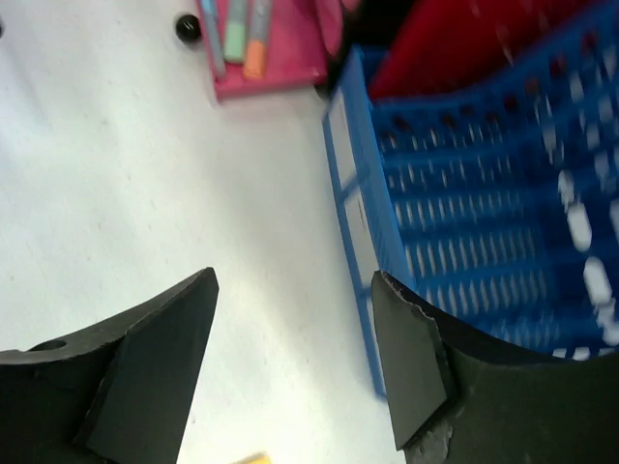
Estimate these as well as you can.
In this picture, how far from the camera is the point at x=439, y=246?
Estimated at 0.402 m.
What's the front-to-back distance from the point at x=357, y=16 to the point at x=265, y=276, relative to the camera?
About 0.065 m further away.
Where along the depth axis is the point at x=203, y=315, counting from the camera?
0.133 m from the camera.
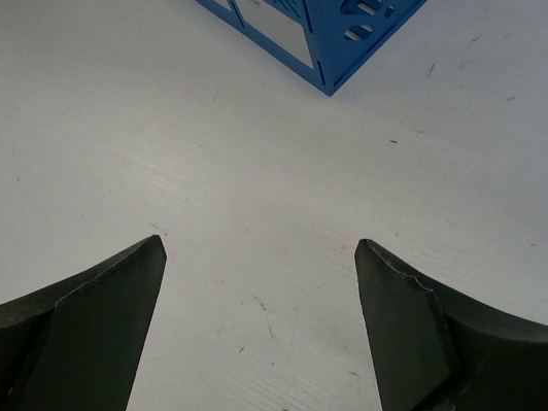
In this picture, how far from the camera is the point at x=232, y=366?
Estimated at 0.296 m.
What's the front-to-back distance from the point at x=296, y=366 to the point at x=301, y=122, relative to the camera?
About 0.057 m further away.
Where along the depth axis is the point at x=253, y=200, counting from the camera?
0.331 m from the camera.
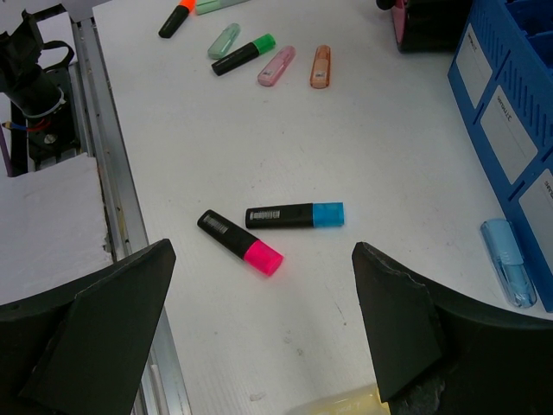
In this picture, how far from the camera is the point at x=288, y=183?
Estimated at 0.397 m.
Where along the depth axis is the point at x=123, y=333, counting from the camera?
0.102 m from the camera.
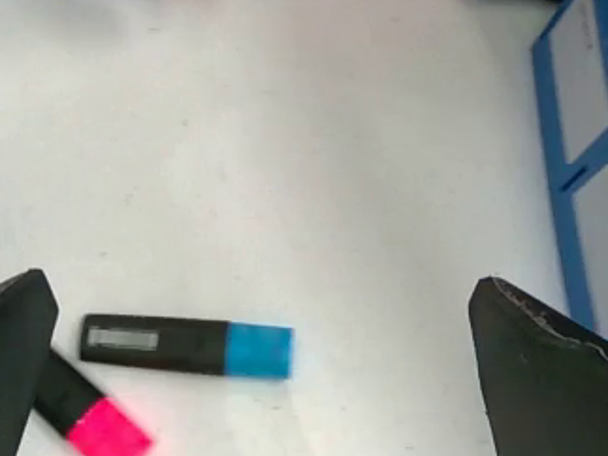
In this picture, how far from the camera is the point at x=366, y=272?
Estimated at 0.403 m.
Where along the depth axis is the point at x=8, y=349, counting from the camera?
0.128 m from the camera.
